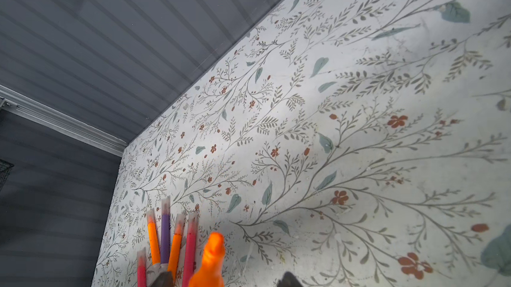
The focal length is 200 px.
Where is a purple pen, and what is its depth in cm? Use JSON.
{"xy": [165, 203], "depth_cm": 44.0}
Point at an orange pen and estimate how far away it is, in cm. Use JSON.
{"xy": [151, 228], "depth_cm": 44.0}
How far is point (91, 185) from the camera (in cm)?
72.0
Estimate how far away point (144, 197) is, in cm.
53.8
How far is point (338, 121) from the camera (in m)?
0.244
